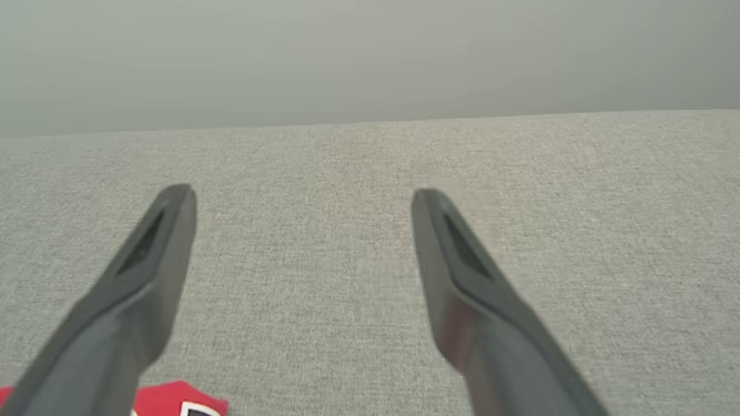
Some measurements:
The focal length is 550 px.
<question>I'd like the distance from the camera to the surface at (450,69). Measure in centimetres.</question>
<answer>Around 63.0 centimetres.</answer>
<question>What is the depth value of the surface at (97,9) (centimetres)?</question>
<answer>It's roughly 61.2 centimetres from the lens.</answer>
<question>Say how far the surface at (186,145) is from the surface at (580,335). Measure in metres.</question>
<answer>My estimate is 0.306 metres.</answer>
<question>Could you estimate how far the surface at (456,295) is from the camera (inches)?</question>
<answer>The surface at (456,295) sits about 3.4 inches away.</answer>
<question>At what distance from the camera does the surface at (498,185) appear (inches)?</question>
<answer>It's about 14.2 inches away.</answer>
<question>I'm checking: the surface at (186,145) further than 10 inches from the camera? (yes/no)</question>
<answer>Yes.</answer>
